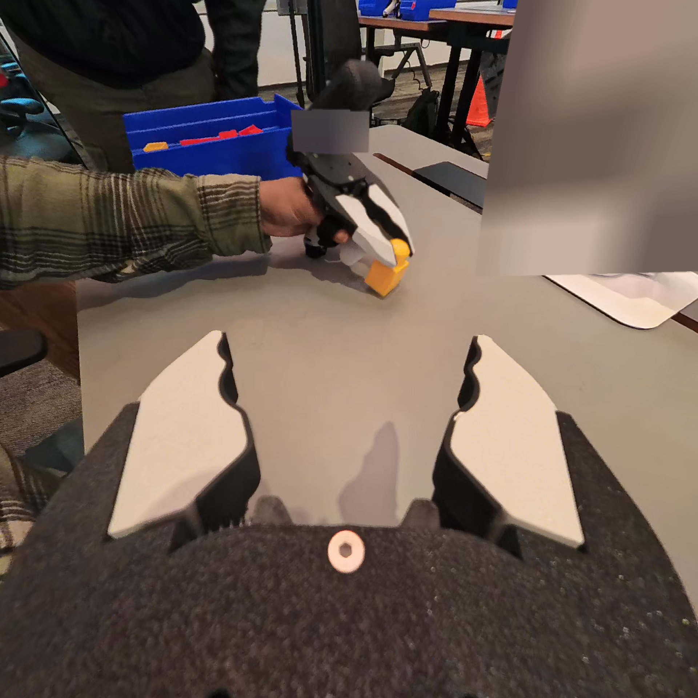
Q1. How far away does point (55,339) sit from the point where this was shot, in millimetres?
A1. 721

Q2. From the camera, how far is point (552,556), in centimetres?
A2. 5.3

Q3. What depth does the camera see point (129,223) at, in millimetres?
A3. 297

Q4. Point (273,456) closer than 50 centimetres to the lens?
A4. Yep.

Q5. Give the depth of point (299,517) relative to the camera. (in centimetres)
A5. 21.3

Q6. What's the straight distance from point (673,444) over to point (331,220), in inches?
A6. 14.5

